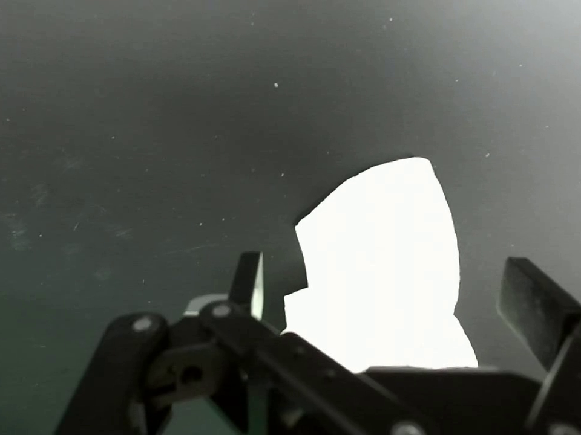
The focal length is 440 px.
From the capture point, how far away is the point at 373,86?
271mm

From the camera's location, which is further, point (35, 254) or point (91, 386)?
point (35, 254)

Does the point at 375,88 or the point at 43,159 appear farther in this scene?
the point at 43,159

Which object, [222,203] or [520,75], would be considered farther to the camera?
[222,203]

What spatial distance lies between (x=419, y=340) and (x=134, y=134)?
0.893 feet

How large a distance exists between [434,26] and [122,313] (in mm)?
316

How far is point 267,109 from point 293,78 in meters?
0.025

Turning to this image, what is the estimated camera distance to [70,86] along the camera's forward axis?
0.277 metres

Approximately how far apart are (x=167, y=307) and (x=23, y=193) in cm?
13.6

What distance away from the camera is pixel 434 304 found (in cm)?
34.8

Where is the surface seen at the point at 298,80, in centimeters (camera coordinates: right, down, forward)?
(0.5, -8.4, 27.0)

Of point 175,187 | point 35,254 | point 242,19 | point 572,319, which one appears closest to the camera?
point 572,319

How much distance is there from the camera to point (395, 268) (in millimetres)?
332

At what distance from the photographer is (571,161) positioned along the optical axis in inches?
11.51

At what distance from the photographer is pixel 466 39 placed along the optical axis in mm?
256

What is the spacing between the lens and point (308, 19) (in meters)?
0.253

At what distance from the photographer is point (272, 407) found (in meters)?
0.099

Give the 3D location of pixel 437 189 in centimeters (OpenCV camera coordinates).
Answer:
(10.1, -1.9, 30.3)

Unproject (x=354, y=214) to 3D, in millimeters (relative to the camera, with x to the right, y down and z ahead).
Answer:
(46, -2, 312)

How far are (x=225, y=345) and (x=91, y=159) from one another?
241 mm

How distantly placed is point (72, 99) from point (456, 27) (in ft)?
0.772

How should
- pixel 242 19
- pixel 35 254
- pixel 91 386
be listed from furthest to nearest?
1. pixel 35 254
2. pixel 242 19
3. pixel 91 386

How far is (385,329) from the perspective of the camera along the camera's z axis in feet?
1.189
